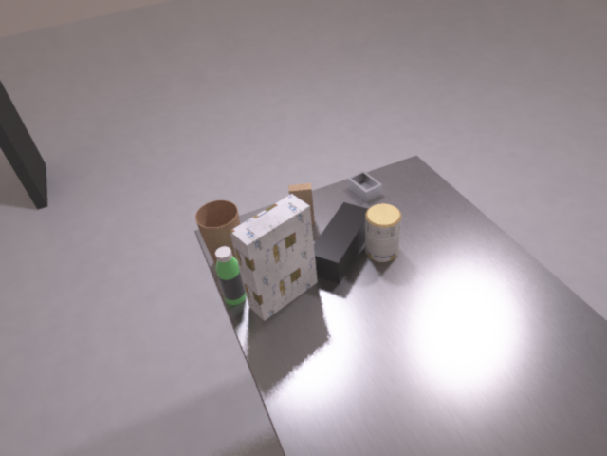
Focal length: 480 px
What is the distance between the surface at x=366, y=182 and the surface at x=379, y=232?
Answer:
approximately 291 mm
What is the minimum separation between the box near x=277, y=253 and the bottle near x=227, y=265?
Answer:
approximately 19 mm
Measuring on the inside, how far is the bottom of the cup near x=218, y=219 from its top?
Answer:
approximately 132 mm
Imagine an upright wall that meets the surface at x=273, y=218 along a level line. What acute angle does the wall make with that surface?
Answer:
approximately 90 deg
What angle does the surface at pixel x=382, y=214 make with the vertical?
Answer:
approximately 90 deg
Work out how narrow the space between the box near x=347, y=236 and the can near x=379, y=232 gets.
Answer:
approximately 9 mm
